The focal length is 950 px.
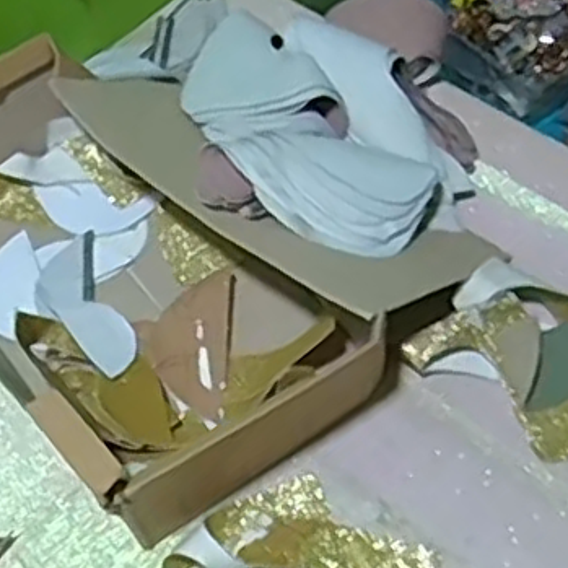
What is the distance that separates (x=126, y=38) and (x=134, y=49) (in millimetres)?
19

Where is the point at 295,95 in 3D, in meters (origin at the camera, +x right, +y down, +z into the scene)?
(0.008, -0.137, 0.698)

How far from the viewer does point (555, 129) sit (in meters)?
0.84

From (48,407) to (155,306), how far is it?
17.4cm

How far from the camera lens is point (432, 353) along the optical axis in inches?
25.59

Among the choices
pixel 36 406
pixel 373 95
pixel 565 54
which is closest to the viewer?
pixel 36 406

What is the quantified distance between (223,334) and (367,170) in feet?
0.49

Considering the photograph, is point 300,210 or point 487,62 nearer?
point 300,210

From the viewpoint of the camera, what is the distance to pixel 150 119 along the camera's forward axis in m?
0.70

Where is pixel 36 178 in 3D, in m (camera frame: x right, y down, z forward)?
(-0.192, -0.082, 0.738)

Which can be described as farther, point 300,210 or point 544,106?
point 544,106

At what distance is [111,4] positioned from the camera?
805 millimetres

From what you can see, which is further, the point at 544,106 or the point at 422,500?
the point at 544,106

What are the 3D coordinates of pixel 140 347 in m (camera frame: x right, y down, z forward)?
(-0.100, 0.044, 0.666)

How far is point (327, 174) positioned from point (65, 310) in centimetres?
21.0

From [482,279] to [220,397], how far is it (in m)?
0.20

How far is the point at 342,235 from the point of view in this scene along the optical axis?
2.107 feet

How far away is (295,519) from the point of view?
1.946ft

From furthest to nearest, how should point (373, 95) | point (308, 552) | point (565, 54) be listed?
point (565, 54)
point (373, 95)
point (308, 552)

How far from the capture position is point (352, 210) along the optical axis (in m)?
0.65

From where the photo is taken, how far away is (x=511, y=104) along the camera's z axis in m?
0.93

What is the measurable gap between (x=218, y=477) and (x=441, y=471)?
0.15 meters

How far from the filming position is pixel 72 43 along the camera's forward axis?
2.573 ft
